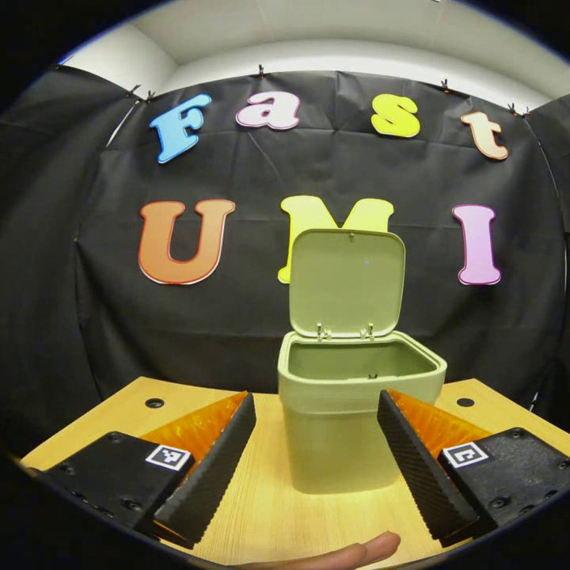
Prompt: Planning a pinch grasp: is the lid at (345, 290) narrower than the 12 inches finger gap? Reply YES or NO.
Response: YES

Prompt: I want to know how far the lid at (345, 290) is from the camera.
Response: 397 millimetres, roughly.

